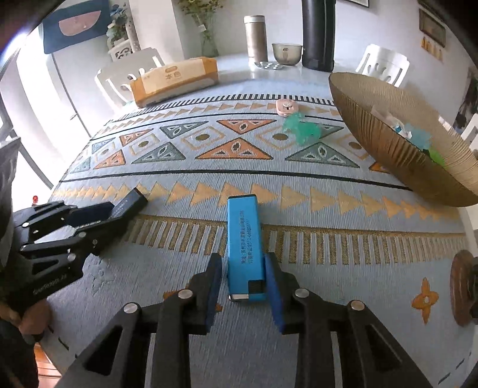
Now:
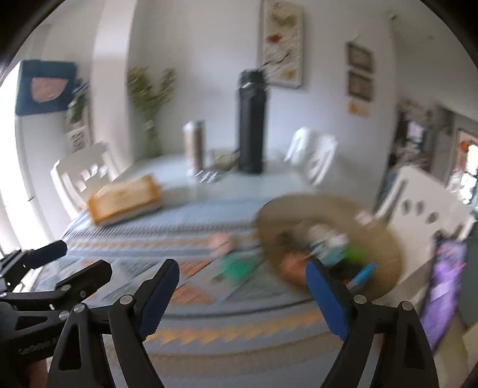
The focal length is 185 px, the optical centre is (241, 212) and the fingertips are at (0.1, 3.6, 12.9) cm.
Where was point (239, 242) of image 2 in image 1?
[305, 111]
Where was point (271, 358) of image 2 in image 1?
[346, 243]
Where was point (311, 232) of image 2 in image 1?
[389, 120]
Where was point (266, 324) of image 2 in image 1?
[339, 196]
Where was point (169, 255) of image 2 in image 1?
[222, 115]
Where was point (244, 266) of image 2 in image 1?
[313, 130]
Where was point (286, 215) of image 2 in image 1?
[360, 97]
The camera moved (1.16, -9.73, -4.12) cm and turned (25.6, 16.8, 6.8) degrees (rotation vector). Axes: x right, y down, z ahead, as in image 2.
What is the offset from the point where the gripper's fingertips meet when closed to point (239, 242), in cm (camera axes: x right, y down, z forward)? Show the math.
Match in image 1: (305, 111)
Lens distortion: too large to triangulate
Depth by eye ≈ 35.1 cm
Right of the camera = (x - centre x) * depth / focal length = (239 - 241) * 35.1 / 185 = -0.4 cm
Down from the camera = (y - centre y) * depth / focal length = (242 - 212) * 35.1 / 185 = 5.7 cm
From the fingertips = (right, down, depth) - fingertips = (-0.4, 5.7, 35.1) - (0.1, 3.6, 12.9) = (-0.5, 2.1, 22.2) cm
Would the fingertips close on that exact spot? no
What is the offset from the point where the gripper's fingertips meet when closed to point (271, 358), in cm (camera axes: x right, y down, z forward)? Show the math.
Match in image 1: (346, 243)
Lens distortion: too large to triangulate
Depth by eye ≈ 16.5 cm
Right of the camera ≈ 3.6 cm
Down from the camera ≈ 17.3 cm
From the fingertips = (right, down, depth) - fingertips = (3.6, 17.3, 16.5) - (0.1, 3.6, 12.9) = (3.5, 13.7, 3.6) cm
Would the fingertips close on that exact spot? no
